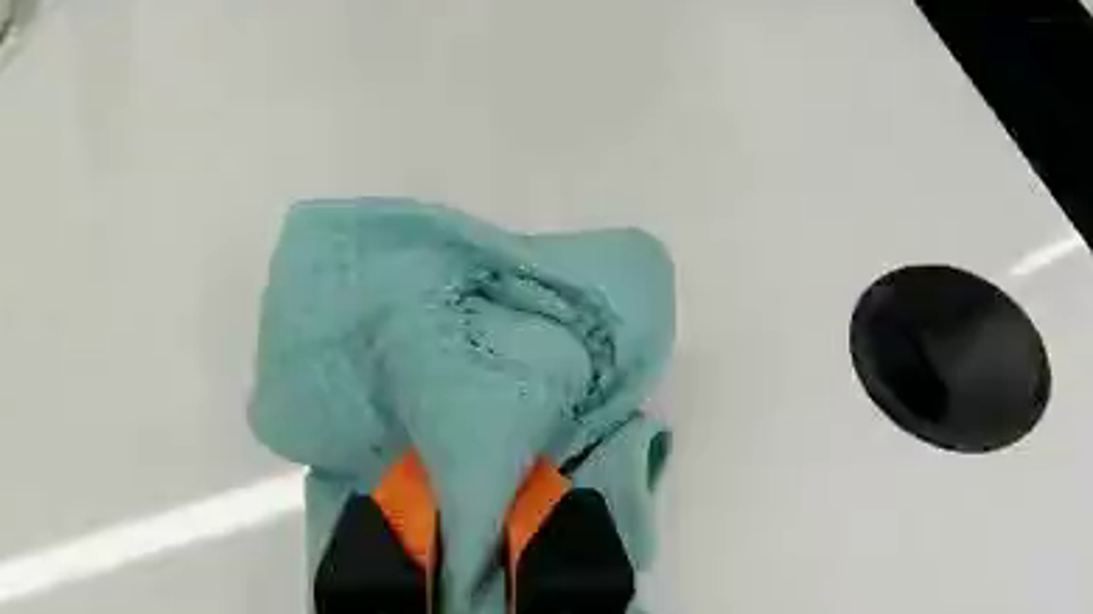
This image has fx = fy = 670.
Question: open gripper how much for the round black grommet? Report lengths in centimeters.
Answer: Best guess: 9.1 cm.

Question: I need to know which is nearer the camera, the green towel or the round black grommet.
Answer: The green towel, by the look of it.

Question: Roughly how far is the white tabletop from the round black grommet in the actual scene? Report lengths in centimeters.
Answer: Roughly 40.9 cm in a straight line.

